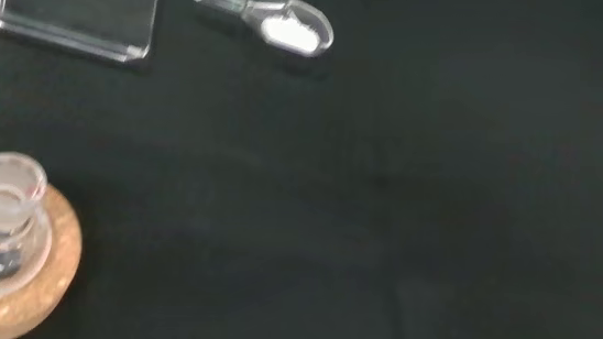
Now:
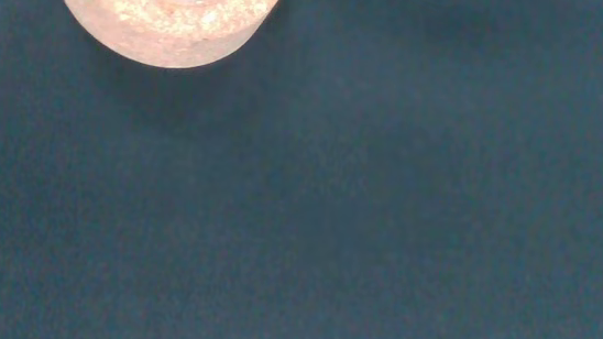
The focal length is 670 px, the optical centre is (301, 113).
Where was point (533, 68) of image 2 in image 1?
[287, 327]
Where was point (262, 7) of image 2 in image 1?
[48, 300]
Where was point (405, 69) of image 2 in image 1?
[178, 334]
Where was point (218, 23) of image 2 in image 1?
[9, 316]
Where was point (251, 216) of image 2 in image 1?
out of view
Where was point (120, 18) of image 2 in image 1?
out of view
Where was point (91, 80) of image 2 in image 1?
out of view
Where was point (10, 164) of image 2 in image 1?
out of view
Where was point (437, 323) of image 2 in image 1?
out of view
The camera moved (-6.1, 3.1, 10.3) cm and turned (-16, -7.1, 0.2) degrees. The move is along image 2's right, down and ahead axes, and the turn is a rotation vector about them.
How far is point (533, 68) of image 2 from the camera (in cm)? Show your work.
In image 1: (287, 327)
Lens distortion: small
Without the rotation = (287, 327) rotated by (16, 7.1, -0.2) degrees = (370, 133)
Shift in x = 370 - 533 = -163 px
Pixels from centre = 370 - 301 = 69 px
Depth = (focal length * move right - pixels from centre * move ahead) / shift = (670 * (-6.1) - 69 * 10.3) / (-163) = (-4087 - 710.7) / (-163) = -4797.7 / (-163) = 29.4 cm
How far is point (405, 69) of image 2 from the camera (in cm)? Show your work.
In image 1: (178, 334)
Lens distortion: small
Without the rotation = (178, 334) rotated by (16, 7.1, -0.2) degrees = (267, 138)
Shift in x = 267 - 405 = -138 px
Pixels from centre = 267 - 301 = -34 px
Depth = (focal length * move right - pixels from centre * move ahead) / shift = (670 * (-6.1) - (-34) * 10.3) / (-138) = (-4087 - (-350.2)) / (-138) = -3736.8 / (-138) = 27.1 cm
